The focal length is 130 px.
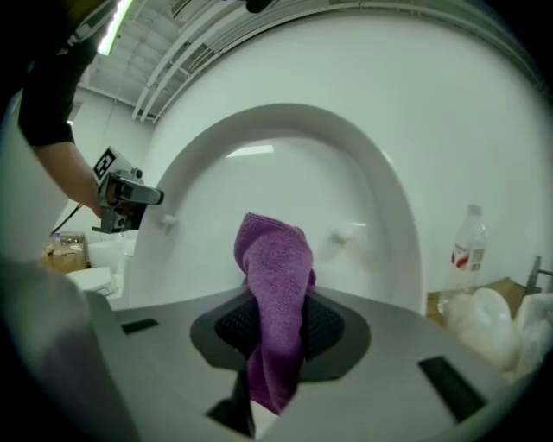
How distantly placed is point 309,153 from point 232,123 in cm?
13.0

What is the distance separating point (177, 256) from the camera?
0.588 ft

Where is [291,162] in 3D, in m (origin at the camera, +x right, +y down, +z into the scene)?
(0.014, -0.068, 0.146)

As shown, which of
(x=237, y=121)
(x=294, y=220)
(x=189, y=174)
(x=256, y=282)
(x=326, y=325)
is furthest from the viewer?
(x=189, y=174)

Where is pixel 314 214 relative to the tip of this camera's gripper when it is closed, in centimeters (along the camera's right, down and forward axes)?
(4.3, -5.8, 2.3)

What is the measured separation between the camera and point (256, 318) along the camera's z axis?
8.0 centimetres

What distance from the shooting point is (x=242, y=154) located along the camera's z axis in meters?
0.170

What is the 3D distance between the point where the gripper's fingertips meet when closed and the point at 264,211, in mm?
75

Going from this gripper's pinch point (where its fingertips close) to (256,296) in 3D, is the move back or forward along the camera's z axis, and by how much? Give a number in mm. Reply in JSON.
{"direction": "back", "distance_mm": 26}

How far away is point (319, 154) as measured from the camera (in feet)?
0.454

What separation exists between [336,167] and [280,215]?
8.2 cm

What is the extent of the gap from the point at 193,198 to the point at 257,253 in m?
0.160

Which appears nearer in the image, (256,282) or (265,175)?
(256,282)

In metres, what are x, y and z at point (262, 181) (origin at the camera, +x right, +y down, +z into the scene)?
(-0.021, -0.046, 0.154)

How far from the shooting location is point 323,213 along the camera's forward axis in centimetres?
12.7

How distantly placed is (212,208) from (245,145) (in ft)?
0.339

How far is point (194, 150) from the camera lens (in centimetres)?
17.9

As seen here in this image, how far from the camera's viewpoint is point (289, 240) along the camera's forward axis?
3.64 inches

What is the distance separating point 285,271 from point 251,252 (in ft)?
0.098

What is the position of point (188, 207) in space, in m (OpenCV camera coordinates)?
(-0.147, -0.020, 0.184)

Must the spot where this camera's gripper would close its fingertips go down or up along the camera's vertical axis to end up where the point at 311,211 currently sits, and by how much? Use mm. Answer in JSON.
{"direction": "up", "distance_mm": 62}

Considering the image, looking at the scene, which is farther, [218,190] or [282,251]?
[218,190]

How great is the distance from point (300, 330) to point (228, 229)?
134 millimetres

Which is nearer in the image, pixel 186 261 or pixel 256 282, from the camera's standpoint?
pixel 256 282

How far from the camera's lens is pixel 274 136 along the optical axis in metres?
0.158

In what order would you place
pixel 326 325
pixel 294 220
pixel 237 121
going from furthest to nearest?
pixel 237 121, pixel 294 220, pixel 326 325

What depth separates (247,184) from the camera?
0.160 m
